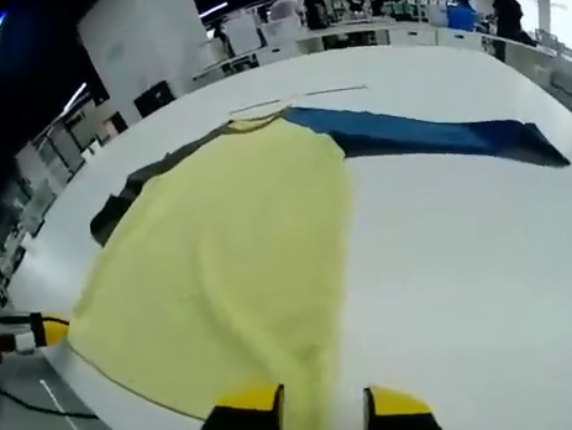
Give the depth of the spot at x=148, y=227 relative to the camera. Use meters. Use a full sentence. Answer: The camera sees the spot at x=148, y=227 at a depth of 0.32 meters.
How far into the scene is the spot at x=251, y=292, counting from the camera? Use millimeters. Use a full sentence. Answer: Measured from the camera, the spot at x=251, y=292 is 188 millimeters away.
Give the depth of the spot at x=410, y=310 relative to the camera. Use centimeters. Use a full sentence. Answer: Relative to the camera, the spot at x=410, y=310 sits at a depth of 14 centimeters.
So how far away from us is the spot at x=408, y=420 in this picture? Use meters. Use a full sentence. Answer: The estimated depth of the spot at x=408, y=420 from the camera is 0.06 meters.
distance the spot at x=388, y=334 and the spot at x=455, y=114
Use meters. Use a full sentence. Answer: The vector from the spot at x=388, y=334 to the spot at x=455, y=114 has a length of 0.33 meters.
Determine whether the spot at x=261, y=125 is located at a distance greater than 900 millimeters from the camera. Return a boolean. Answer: False
